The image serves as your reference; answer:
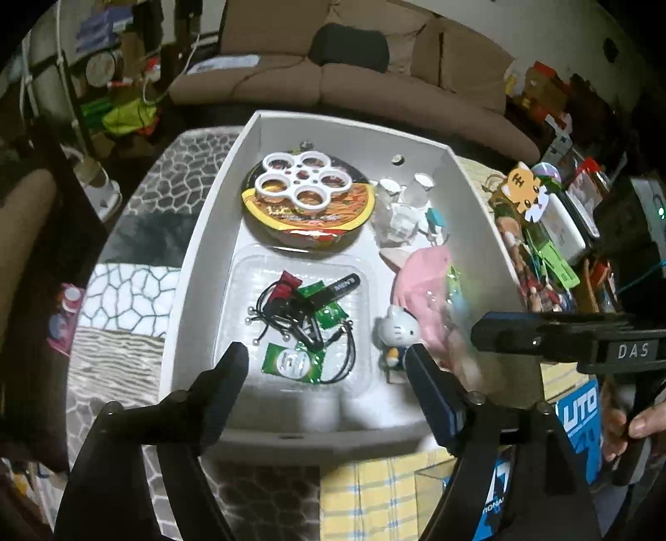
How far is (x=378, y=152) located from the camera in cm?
36.7

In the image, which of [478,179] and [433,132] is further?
[433,132]

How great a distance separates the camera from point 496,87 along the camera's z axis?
1.020 meters

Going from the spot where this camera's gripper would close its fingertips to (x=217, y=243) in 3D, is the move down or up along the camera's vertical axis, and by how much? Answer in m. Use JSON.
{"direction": "up", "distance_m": 0.066}

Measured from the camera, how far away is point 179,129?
0.869m

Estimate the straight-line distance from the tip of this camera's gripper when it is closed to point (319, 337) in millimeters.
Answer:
118

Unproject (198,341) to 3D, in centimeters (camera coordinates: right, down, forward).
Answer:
(-10.3, 5.3, 18.3)

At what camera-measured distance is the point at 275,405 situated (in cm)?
21.7

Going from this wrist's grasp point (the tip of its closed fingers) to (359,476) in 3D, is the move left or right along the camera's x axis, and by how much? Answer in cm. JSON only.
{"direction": "right", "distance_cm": 3.2}

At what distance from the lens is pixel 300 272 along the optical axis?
300 mm

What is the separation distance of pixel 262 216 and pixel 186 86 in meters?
0.926

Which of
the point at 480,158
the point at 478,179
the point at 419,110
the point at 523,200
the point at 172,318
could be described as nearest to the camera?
the point at 172,318

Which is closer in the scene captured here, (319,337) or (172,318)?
(172,318)

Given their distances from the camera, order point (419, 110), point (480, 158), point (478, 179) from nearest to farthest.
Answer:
point (478, 179), point (419, 110), point (480, 158)

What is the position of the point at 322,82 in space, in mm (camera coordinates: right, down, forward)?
(-17, -745, 781)

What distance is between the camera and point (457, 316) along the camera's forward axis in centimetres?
26.3

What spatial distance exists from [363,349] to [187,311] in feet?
0.586

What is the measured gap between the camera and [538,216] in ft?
1.306

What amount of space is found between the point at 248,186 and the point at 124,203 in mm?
981

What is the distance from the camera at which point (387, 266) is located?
1.064ft

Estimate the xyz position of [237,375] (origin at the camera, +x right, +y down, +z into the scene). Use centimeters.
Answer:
(-3.7, 4.1, 9.5)

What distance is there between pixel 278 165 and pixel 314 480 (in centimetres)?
35.6

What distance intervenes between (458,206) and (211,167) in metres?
0.405

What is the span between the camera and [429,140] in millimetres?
349

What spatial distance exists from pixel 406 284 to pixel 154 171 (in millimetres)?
464

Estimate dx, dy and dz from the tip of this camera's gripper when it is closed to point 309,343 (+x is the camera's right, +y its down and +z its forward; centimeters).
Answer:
(-1.7, 3.1, 11.2)

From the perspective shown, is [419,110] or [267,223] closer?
[267,223]
